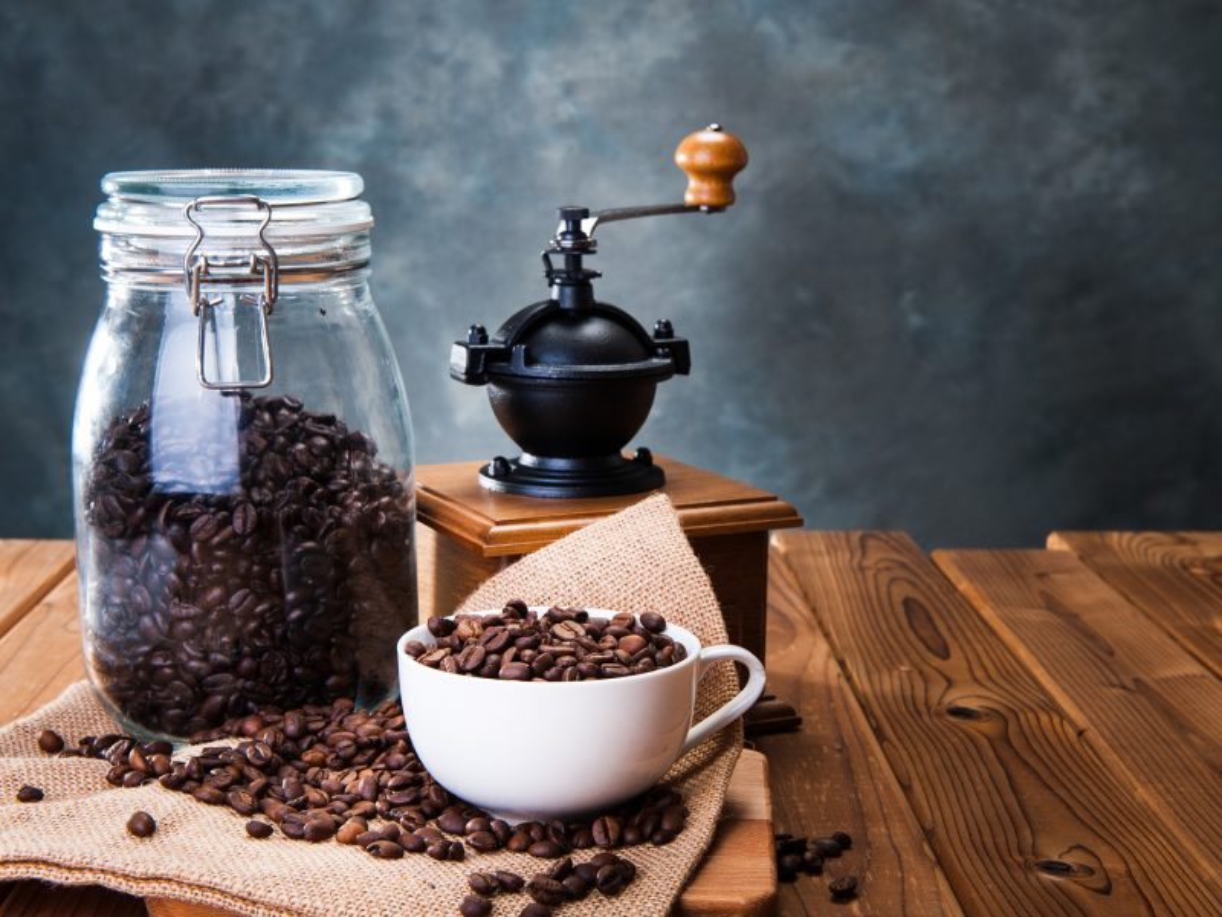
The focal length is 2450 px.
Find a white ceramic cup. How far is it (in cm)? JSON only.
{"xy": [561, 731], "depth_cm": 84.8}
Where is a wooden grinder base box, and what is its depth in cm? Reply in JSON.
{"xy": [535, 524], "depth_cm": 101.4}
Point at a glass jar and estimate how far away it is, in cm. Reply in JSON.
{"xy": [242, 454], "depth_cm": 95.2}
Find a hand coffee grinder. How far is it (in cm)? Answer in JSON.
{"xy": [591, 422], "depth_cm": 104.1}
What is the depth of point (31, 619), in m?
1.20
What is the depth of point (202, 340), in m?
0.95
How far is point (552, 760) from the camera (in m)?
0.85
